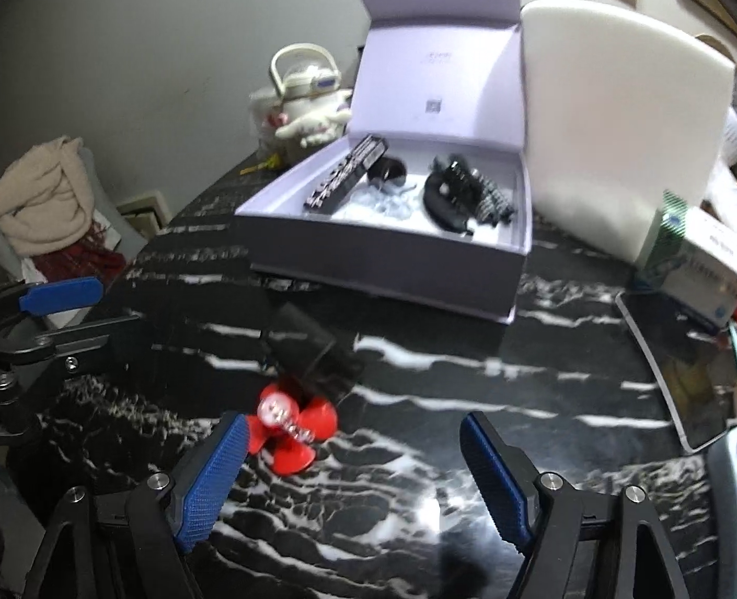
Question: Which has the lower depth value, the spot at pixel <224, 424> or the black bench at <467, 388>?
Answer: spot at pixel <224, 424>

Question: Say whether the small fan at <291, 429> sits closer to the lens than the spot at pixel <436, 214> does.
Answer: yes

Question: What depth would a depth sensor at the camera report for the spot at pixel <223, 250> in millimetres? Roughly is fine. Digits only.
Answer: 311

